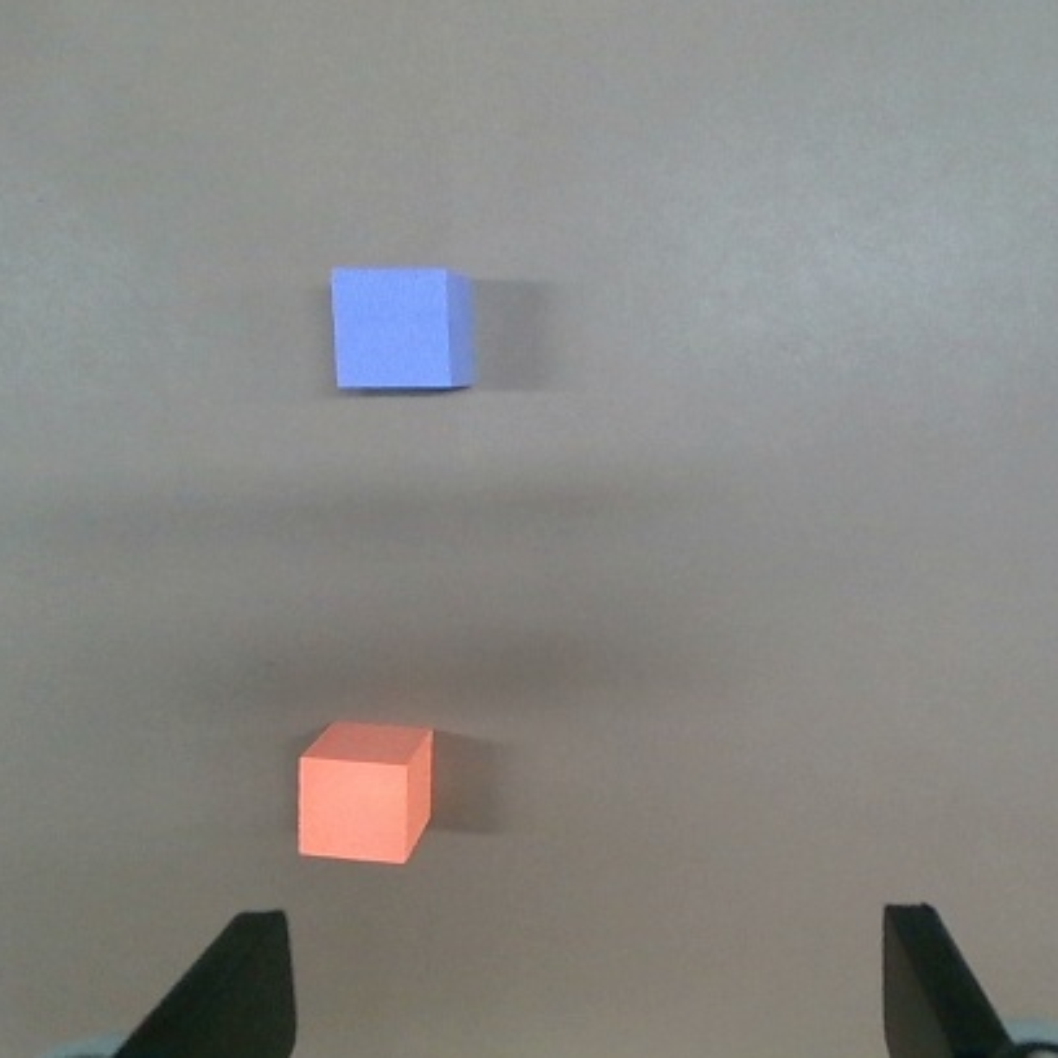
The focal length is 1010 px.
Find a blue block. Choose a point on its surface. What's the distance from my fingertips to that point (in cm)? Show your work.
Where the fingertips would meet: at (588, 924), depth ~ 16.4 cm
Blue block: at (403, 322), depth ~ 51.0 cm
Ahead = object depth - fingertip depth = 51.0 - 16.4 = 34.6 cm
Right of the fingertips ~ -11.7 cm
Down from the fingertips ~ -18.0 cm
Total distance = sqrt(ahead**2 + right**2 + down**2) = sqrt(34.6**2 + (-11.7)**2 + (-18.0)**2) = 40.7 cm
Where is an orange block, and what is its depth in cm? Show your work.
Position in the image: (364, 776)
Edge pixels: (360, 858), (367, 723)
Span in pixels = sqrt((367 - 360)**2 + (858 - 723)**2) = 135 px
Physical span ~ 7.9 cm
Depth = focal length * physical span / span in pixels = 1010 * 7.9 / 135 = 59.1 cm
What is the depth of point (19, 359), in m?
0.579
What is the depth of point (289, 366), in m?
0.576
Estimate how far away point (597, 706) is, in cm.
61.3
